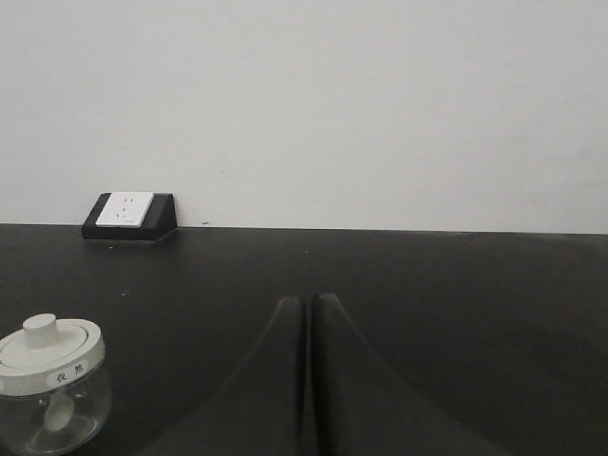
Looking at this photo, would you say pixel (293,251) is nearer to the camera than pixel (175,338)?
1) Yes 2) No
2
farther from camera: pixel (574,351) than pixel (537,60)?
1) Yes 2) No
2
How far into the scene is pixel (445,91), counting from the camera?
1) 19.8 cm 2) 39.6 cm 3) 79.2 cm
3
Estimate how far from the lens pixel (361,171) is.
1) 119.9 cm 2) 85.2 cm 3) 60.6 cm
2
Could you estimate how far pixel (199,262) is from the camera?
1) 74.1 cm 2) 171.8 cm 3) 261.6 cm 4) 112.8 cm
1
